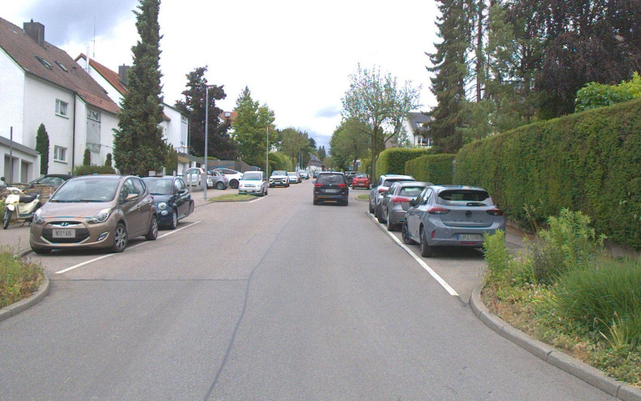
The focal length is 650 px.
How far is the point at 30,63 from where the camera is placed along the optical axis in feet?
126

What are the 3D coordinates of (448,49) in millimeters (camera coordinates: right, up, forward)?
(8482, 9521, 42989)

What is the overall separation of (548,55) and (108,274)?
28.6 metres

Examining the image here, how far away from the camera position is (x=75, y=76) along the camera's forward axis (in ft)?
151

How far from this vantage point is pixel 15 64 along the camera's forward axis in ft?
120

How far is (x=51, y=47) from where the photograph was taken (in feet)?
159

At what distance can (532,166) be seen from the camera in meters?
16.3

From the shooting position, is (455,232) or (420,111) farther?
(420,111)

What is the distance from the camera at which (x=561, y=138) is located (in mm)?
14426

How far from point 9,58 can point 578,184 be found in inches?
1321

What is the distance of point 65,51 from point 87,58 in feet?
30.9

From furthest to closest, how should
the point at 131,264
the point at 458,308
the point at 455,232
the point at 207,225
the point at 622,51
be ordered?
the point at 622,51, the point at 207,225, the point at 455,232, the point at 131,264, the point at 458,308

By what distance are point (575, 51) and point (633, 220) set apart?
24.0m

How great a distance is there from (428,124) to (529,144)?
26.3 m

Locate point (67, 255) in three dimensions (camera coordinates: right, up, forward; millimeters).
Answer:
(-4999, -1032, 13005)

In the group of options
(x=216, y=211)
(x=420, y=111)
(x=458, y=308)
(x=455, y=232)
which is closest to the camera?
(x=458, y=308)

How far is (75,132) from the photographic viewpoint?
42599mm

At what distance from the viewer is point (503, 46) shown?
35.2m

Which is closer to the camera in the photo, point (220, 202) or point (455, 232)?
point (455, 232)

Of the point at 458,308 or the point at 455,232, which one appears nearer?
the point at 458,308

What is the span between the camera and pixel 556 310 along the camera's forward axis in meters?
7.05

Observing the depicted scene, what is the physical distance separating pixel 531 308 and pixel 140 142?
116ft

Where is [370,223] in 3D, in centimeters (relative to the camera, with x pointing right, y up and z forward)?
(166, -71, 2150)
